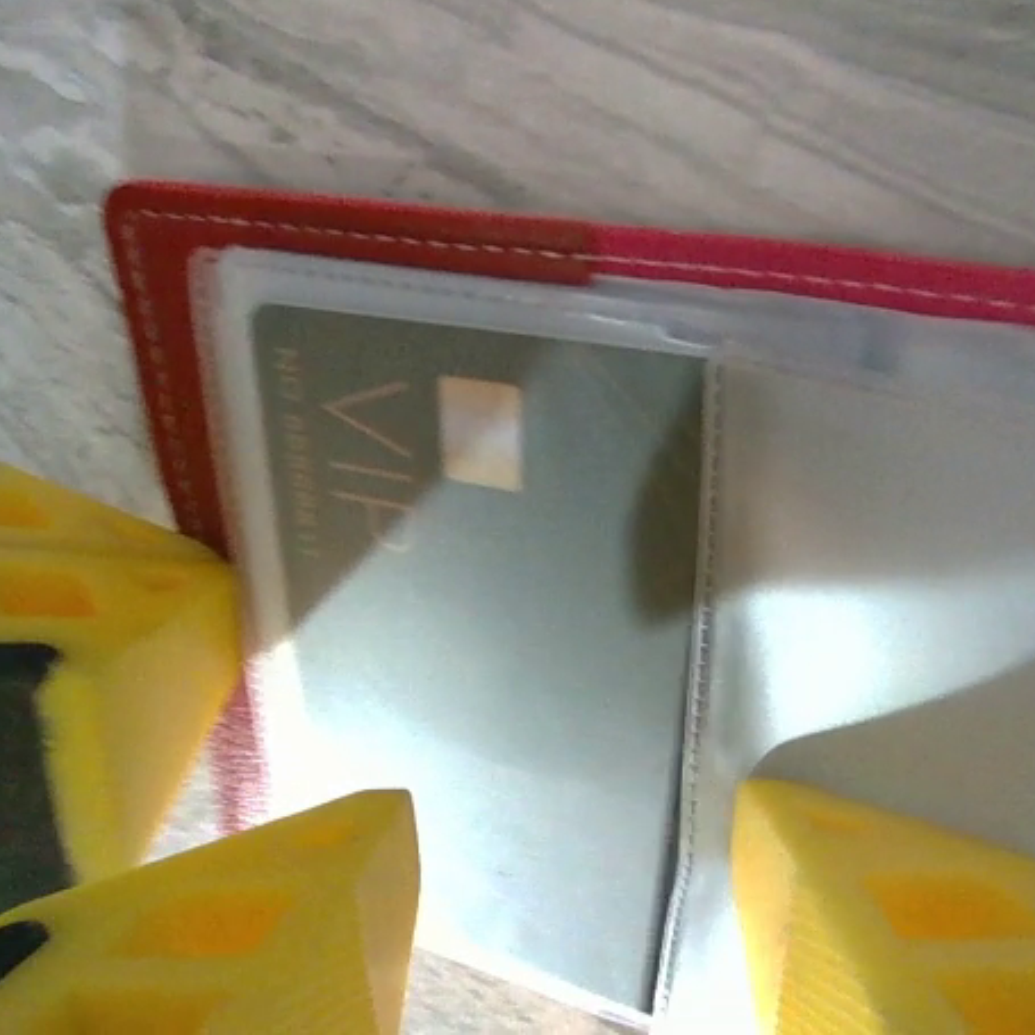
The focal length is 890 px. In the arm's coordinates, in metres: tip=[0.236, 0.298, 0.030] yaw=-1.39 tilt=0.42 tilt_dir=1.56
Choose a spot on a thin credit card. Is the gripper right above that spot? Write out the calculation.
Thin credit card: at (490, 490)
Spot straight below the gripper: (603, 782)
Offset right in the picture ≈ -0.011 m
Offset up in the picture ≈ 0.035 m
Picture right, in the arm's axes = (cos(yaw), sin(yaw)) = (cos(-1.39), sin(-1.39)) = (0.180, -0.984)
Picture up, in the arm's axes = (-sin(yaw), cos(yaw)) = (0.984, 0.180)
Move = offset right * picture right + offset up * picture up = -0.011 * (0.180, -0.984) + 0.035 * (0.984, 0.180) = (0.032, 0.017) m
Goal = tip + move = (0.236, 0.298) + (0.032, 0.017) = (0.268, 0.315) m
Length of the move = sqrt(0.032^2 + 0.017^2) = 0.036 m
Lined up (within 0.02 m)? 0.036 >= 0.02, so no
